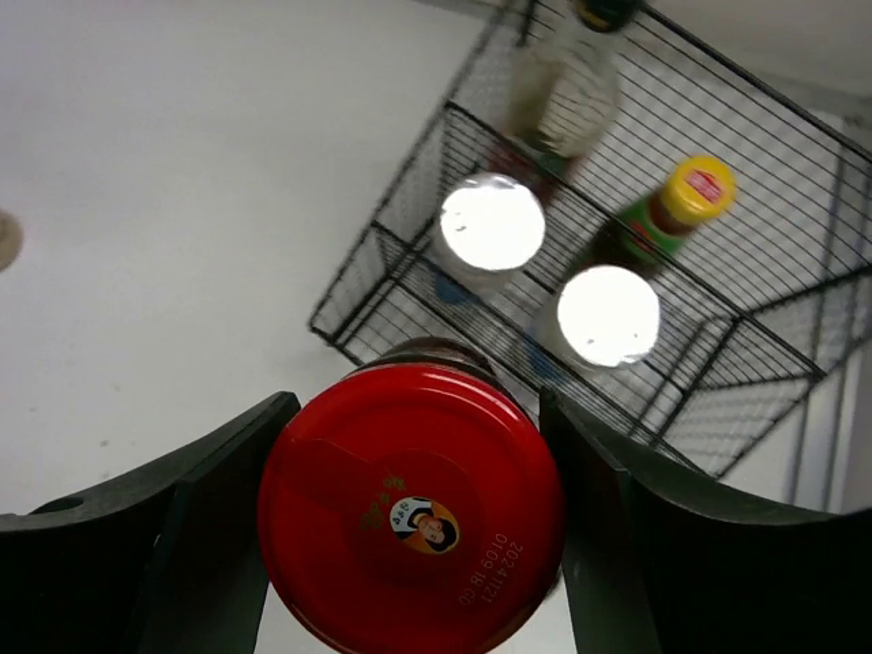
### One of the silver-lidded bottles: how wide?
a. 40 millimetres
b. 58 millimetres
c. 20 millimetres
d. 28 millimetres
b

### Need depth of the red-lidded jar from the camera.
a. 74 millimetres
b. 103 millimetres
b

### Give me the range from the camera to the silver-lidded bottles.
a. 2225 millimetres
b. 1134 millimetres
c. 295 millimetres
d. 578 millimetres
c

